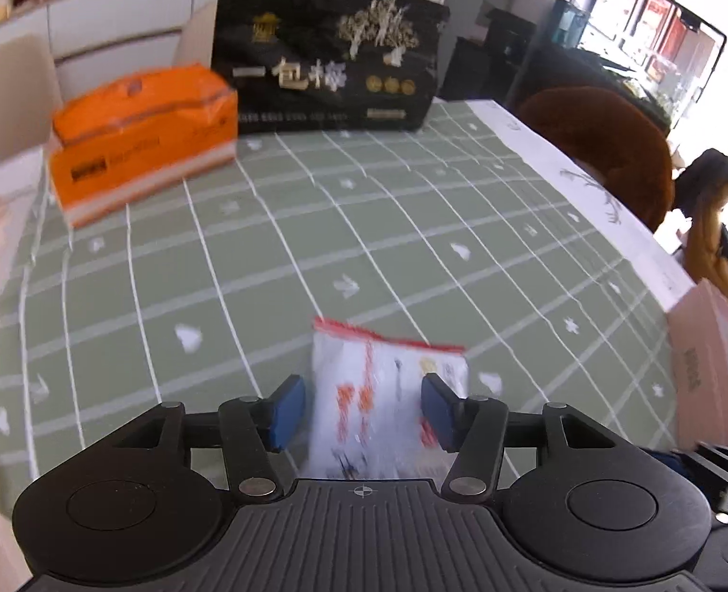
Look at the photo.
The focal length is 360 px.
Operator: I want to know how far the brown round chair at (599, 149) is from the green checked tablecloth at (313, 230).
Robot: The segment joining the brown round chair at (599, 149) and the green checked tablecloth at (313, 230) has a length of 90.2 cm.
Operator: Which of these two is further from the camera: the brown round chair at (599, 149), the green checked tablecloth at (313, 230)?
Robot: Of the brown round chair at (599, 149) and the green checked tablecloth at (313, 230), the one sitting further away is the brown round chair.
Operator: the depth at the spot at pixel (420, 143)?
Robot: The estimated depth of the spot at pixel (420, 143) from the camera is 36.4 cm.
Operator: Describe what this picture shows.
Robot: A black gripper with blue-tipped fingers is around a small packet on a cloth-covered table, with an orange package and a dark printed box further back.
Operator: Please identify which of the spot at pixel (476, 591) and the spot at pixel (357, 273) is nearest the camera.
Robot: Of the spot at pixel (476, 591) and the spot at pixel (357, 273), the one in front from the camera's view is the spot at pixel (476, 591).
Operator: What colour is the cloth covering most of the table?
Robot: It is grayish green with white lines.
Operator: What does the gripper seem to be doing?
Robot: It seems to be picking up or putting down a small white packet on a table.
